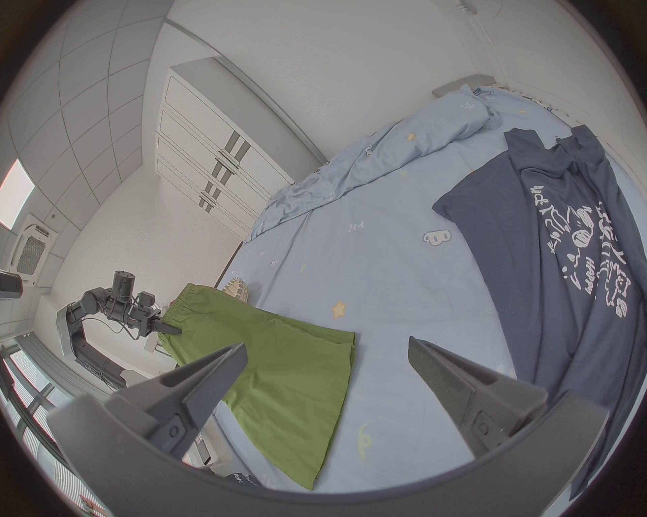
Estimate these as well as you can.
The camera is separated from the surface at column 443, row 171 by 36.2 cm.
The distance between the lens and the surface at column 262, row 129 is 121.3 cm.
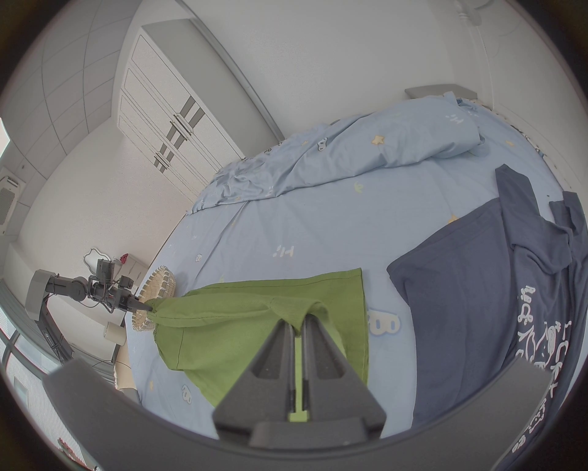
The camera is separated from the surface at column 299, row 95 by 104.5 cm.
The distance between the lens and the surface at column 349, row 187 is 36.9 cm.
